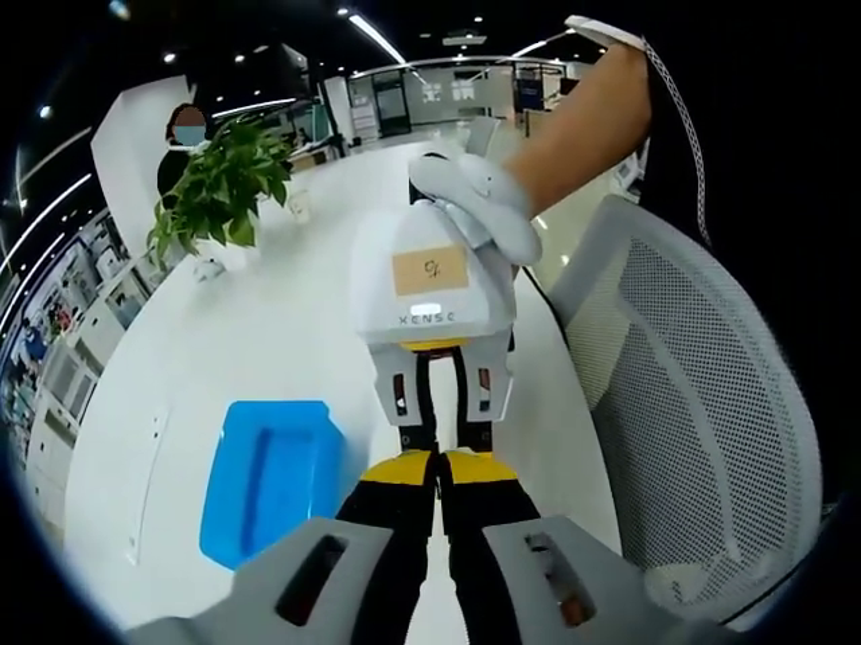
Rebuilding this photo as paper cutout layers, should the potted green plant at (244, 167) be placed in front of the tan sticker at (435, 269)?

no

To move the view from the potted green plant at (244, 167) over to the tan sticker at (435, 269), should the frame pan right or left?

right

